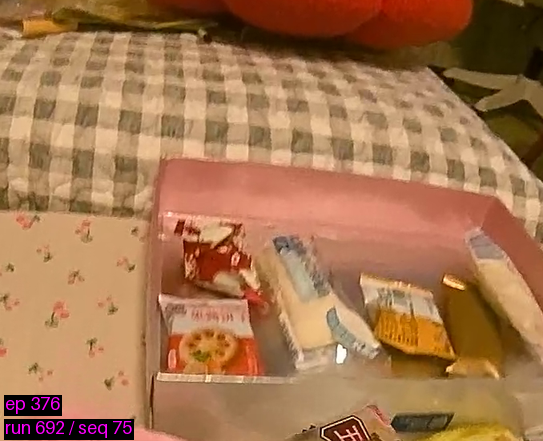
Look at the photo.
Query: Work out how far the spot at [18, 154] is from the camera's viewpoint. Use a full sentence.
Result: Looking through the camera, the spot at [18, 154] is about 381 mm away.
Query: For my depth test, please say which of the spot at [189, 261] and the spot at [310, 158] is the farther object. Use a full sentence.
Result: Checking the spot at [189, 261] against the spot at [310, 158], the farther from the camera turns out to be the spot at [310, 158].
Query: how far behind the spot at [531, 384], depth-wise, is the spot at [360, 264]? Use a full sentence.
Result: Seen from the camera, the spot at [360, 264] lies further off than the spot at [531, 384] by about 138 mm.
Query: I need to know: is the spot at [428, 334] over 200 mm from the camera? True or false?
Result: true
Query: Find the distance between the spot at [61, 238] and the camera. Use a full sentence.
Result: The distance between the camera and the spot at [61, 238] comes out to 373 mm.
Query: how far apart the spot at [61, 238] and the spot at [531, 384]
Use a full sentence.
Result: Going straight from the spot at [61, 238] to the spot at [531, 384] covers 295 mm.
